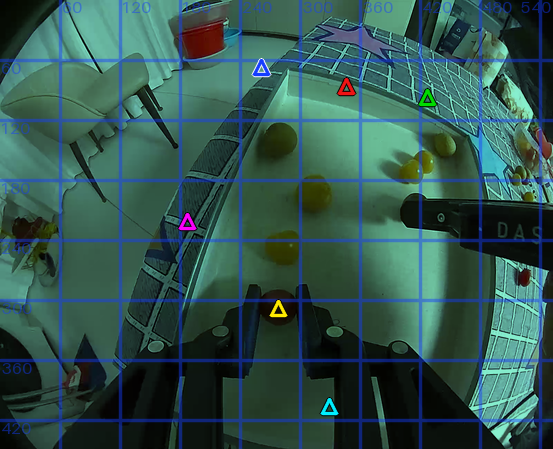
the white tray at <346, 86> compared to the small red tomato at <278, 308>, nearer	the small red tomato
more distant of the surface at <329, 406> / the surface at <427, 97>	the surface at <427, 97>
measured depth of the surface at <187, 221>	150 millimetres
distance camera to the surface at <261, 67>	1065 millimetres
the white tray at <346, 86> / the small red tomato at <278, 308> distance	202 millimetres
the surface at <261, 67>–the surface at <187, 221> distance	1420 millimetres
